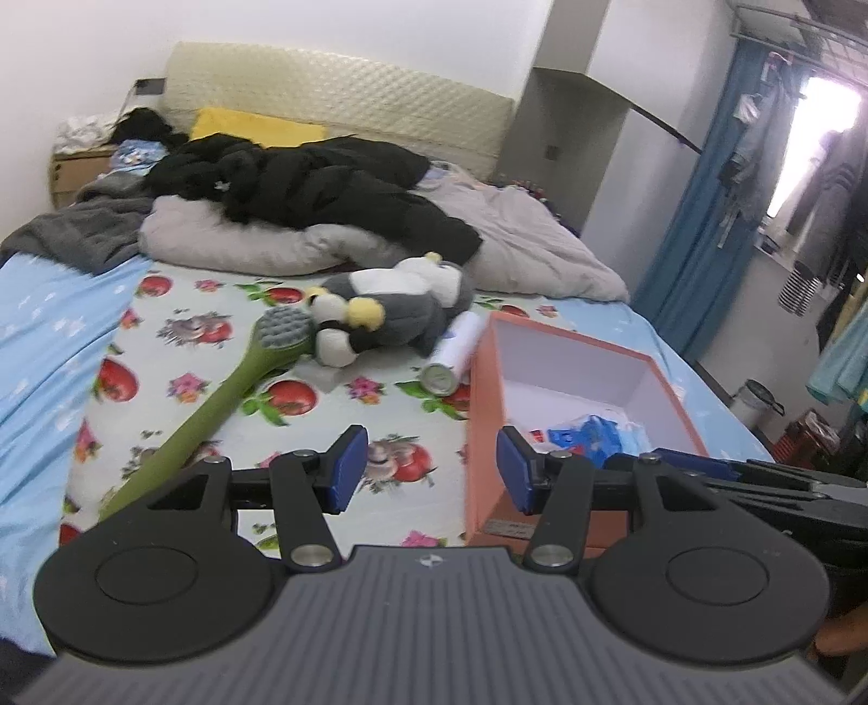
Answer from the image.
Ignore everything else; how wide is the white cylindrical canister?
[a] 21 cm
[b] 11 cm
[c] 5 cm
[c]
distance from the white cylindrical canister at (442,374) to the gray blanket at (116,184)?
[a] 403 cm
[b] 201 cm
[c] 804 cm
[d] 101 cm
[d]
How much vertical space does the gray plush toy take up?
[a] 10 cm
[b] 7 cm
[a]
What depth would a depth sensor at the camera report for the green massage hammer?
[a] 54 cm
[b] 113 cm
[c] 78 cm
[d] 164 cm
[a]
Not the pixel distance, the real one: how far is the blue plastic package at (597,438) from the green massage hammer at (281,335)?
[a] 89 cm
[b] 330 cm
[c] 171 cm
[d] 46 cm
[d]
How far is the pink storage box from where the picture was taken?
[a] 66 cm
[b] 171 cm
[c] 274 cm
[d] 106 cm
[a]
